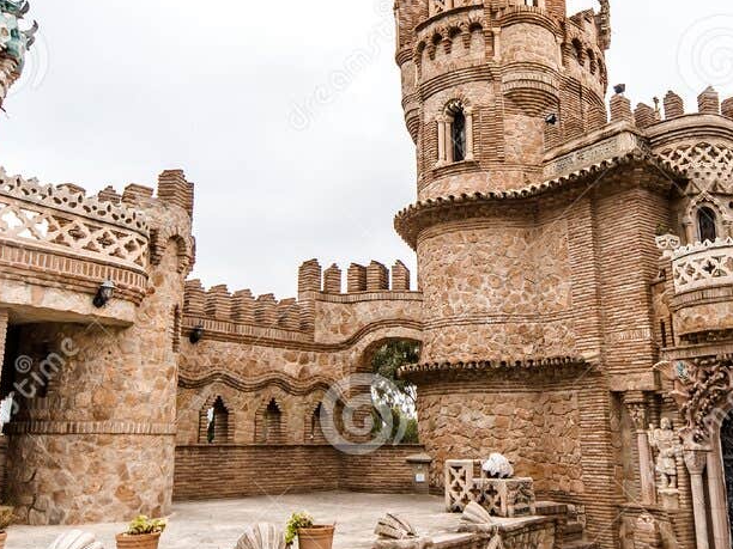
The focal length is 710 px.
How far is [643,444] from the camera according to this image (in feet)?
43.2

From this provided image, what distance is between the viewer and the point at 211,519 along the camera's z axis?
14.7m

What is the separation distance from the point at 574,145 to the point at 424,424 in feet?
24.1

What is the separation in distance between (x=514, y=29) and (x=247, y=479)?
49.7 feet

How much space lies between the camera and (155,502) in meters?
14.7

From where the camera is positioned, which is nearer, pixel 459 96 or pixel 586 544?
pixel 586 544

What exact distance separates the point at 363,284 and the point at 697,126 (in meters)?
13.4

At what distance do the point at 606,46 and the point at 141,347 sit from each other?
1448 centimetres

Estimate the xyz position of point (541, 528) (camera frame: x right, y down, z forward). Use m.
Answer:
(3.17, 4.46, 12.22)

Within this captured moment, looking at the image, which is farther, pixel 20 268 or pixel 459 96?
pixel 459 96

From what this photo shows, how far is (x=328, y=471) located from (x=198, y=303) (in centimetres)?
668

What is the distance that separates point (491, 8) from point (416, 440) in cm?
1482

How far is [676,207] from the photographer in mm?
14614

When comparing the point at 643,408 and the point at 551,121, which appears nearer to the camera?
the point at 643,408

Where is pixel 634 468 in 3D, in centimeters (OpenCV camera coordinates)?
(542, 390, 1348)

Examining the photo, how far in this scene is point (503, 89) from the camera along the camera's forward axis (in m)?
17.2

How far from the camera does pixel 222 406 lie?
76.1 ft

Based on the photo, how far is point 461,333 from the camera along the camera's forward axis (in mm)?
16555

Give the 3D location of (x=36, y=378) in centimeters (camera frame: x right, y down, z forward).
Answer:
(-564, 188, 1499)

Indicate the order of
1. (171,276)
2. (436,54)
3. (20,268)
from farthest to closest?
(436,54)
(171,276)
(20,268)

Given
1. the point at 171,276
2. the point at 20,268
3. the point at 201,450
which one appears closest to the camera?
the point at 20,268

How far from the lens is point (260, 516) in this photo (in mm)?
15819

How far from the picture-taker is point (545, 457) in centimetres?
1479
